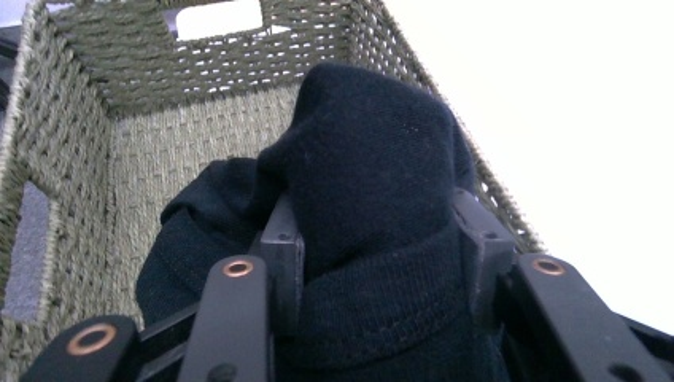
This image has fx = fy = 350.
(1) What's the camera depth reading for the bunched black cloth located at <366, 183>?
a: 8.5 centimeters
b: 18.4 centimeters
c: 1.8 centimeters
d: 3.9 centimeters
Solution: a
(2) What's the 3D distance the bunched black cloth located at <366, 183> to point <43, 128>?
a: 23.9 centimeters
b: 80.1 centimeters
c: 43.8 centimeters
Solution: a
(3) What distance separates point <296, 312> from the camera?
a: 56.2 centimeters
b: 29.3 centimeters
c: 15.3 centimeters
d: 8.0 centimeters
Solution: d
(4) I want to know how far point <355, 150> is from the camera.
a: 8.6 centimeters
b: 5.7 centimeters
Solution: a
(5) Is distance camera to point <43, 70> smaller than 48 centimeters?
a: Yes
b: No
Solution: a
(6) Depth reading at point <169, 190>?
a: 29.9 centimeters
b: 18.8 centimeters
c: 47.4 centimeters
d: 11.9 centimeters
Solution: a
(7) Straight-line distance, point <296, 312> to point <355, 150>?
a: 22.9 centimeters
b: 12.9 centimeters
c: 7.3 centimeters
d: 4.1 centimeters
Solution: d
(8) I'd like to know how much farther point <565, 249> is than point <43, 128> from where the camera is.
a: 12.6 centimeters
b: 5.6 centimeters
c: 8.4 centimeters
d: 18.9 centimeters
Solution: c
